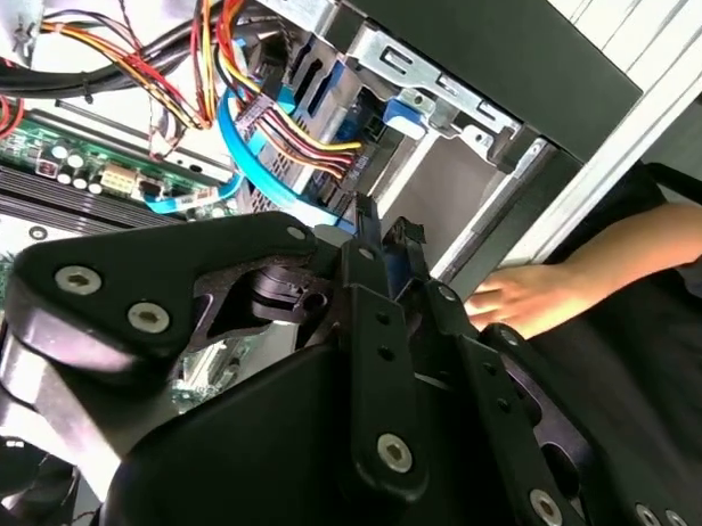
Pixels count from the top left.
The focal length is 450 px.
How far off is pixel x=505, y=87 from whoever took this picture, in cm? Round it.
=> Approximately 17 centimeters.
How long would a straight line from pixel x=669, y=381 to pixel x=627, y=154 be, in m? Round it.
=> Roughly 0.27 meters.
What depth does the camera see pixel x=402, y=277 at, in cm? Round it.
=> Close to 14 centimeters.
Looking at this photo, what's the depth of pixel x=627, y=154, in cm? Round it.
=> I'd say 44 centimeters.
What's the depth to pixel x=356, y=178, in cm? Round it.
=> Depth: 19 centimeters.
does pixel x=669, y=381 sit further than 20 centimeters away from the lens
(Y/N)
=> Y
